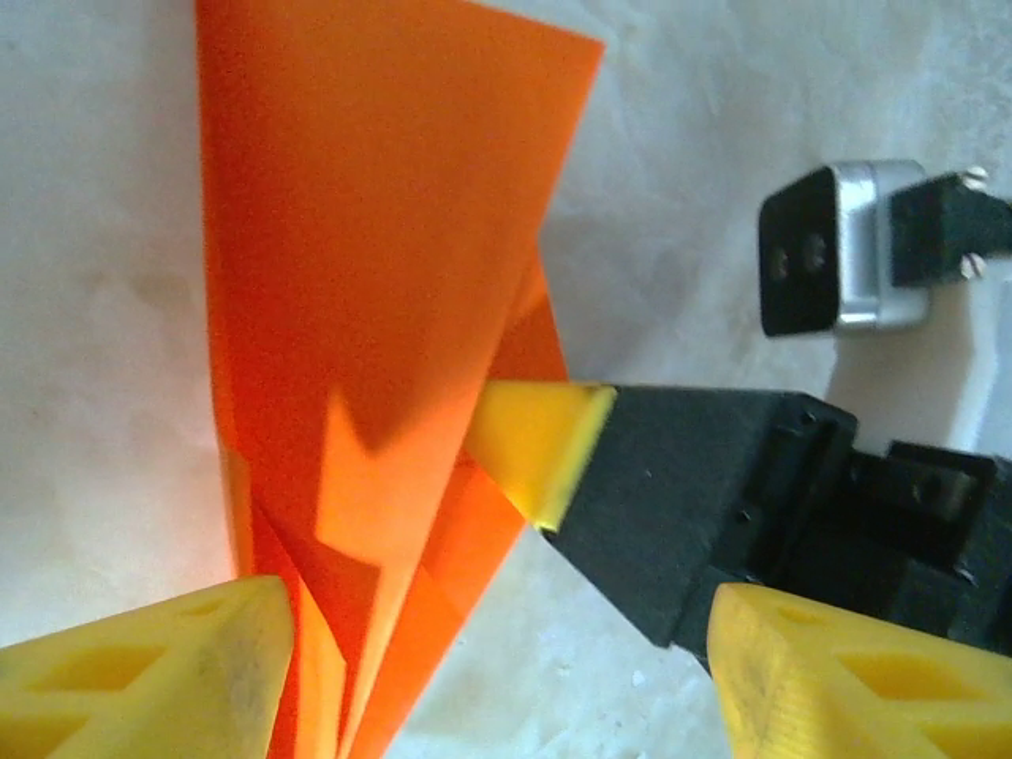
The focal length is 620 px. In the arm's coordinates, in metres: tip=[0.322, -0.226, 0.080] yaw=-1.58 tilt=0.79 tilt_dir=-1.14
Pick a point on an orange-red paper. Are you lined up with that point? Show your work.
Orange-red paper: at (388, 135)
Where the gripper would land, going straight down: (321, 511)
Error right in the image ≈ 0.019 m
Error up in the image ≈ 0.082 m
Image right, in the arm's axes = (cos(yaw), sin(yaw)) = (cos(-1.58), sin(-1.58)) = (-0.009, -1.000)
Image up, in the arm's axes = (-sin(yaw), cos(yaw)) = (1.000, -0.009)
Move = error right * image right + error up * image up = 0.019 * (-0.009, -1.000) + 0.082 * (1.000, -0.009) = (0.082, -0.020) m
Target = tip + move = (0.322, -0.226) + (0.082, -0.020) = (0.404, -0.246) m
Length of the move = sqrt(0.082^2 + (-0.020)^2) = 0.084 m
Lined up (within 0.02 m)? 0.084 >= 0.02, so no
